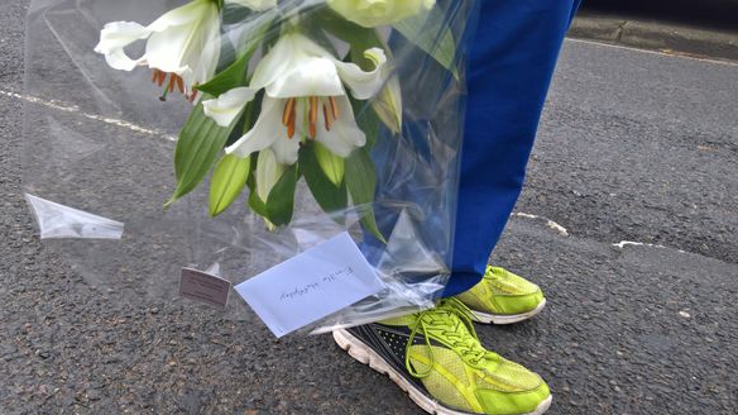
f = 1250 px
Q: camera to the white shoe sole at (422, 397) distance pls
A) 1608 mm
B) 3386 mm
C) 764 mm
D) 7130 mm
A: A)
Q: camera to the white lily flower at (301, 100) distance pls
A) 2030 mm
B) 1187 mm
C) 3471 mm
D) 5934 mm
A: B)
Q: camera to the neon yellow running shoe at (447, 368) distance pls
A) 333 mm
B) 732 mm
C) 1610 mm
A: C)
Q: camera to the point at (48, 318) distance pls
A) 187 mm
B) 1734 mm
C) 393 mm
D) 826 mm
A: B)
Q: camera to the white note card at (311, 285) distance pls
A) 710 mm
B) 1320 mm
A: B)
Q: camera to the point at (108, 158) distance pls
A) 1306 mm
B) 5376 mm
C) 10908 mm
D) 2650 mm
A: A)
